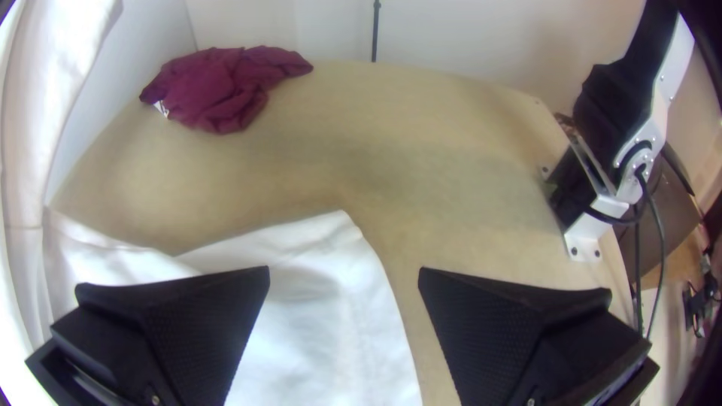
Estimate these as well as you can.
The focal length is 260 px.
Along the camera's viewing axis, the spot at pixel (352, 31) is 912 mm out.
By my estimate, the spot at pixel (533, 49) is 739 mm from the camera.
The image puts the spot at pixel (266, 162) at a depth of 222 mm.
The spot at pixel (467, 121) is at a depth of 264 mm.
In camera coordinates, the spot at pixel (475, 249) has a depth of 168 mm.
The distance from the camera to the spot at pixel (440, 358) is 125 mm.
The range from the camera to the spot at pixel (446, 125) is 256 mm.
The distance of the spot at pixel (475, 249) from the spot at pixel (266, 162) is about 186 mm.
